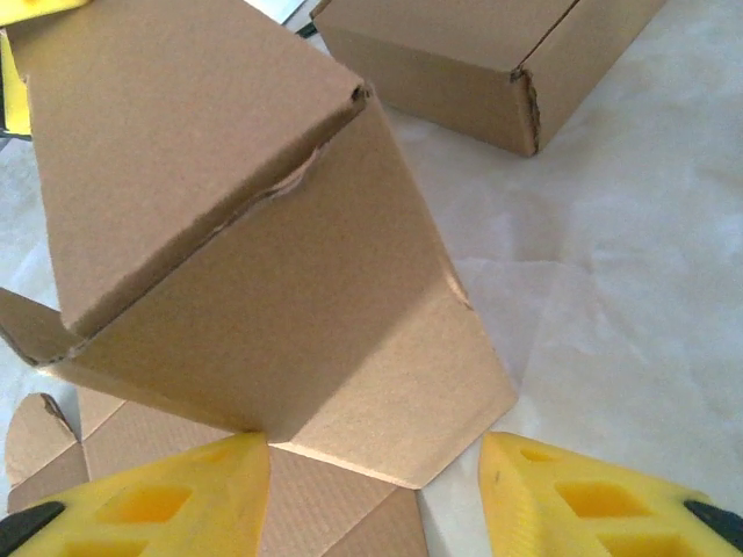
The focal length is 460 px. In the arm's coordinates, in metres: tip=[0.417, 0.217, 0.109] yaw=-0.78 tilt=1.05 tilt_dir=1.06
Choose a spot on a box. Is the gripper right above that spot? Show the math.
Box: at (257, 279)
Going straight down, the gripper lands at: (479, 497)
Offset right in the picture: about 0.003 m
Offset up in the picture: about 0.017 m
Picture right, in the arm's axes = (cos(yaw), sin(yaw)) = (cos(-0.78), sin(-0.78)) = (0.711, -0.703)
Picture up, in the arm's axes = (-sin(yaw), cos(yaw)) = (0.703, 0.711)
Move = offset right * picture right + offset up * picture up = 0.003 * (0.711, -0.703) + 0.017 * (0.703, 0.711) = (0.014, 0.010) m
New position = tip + move = (0.417, 0.217) + (0.014, 0.010) = (0.431, 0.227) m
Distance to move = sqrt(0.014^2 + 0.010^2) = 0.017 m
Lined up (within 0.02 m)? 0.017 < 0.02, so yes
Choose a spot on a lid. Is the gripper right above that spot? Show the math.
Lid: at (174, 107)
Going straight down, the gripper lands at: (479, 497)
Offset right in the picture: about -0.008 m
Offset up in the picture: about 0.043 m
Picture right, in the arm's axes = (cos(yaw), sin(yaw)) = (cos(-0.78), sin(-0.78)) = (0.711, -0.703)
Picture up, in the arm's axes = (-sin(yaw), cos(yaw)) = (0.703, 0.711)
Move = offset right * picture right + offset up * picture up = -0.008 * (0.711, -0.703) + 0.043 * (0.703, 0.711) = (0.025, 0.036) m
New position = tip + move = (0.417, 0.217) + (0.025, 0.036) = (0.442, 0.253) m
Distance to move = sqrt(0.025^2 + 0.036^2) = 0.044 m
Lined up (within 0.02 m)? 0.044 >= 0.02, so no
